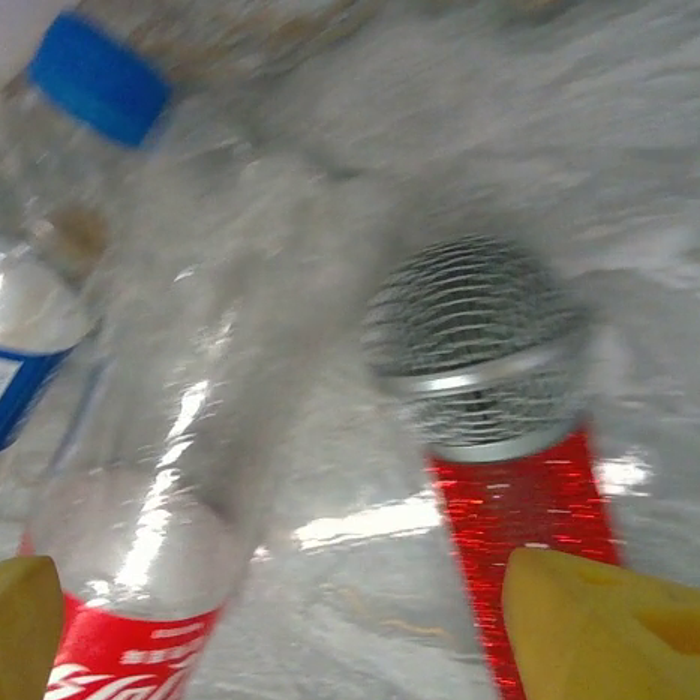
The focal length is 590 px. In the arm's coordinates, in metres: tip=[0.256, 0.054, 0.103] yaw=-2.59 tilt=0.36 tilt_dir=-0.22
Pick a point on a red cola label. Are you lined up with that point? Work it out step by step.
Red cola label: pixel (129, 660)
Spot straight below the gripper: (358, 422)
Offset right in the image ≈ -0.049 m
Offset up in the image ≈ -0.050 m
Image right, in the arm's axes = (cos(yaw), sin(yaw)) = (cos(-2.59), sin(-2.59)) = (-0.852, -0.524)
Image up, in the arm's axes = (-sin(yaw), cos(yaw)) = (0.524, -0.852)
Move = offset right * image right + offset up * image up = -0.049 * (-0.852, -0.524) + (-0.050) * (0.524, -0.852) = (0.016, 0.068) m
Goal = tip + move = (0.256, 0.054) + (0.016, 0.068) = (0.272, 0.122) m
Length of the move = sqrt(0.016^2 + 0.068^2) = 0.070 m
Lined up (within 0.02 m)? 0.070 >= 0.02, so no
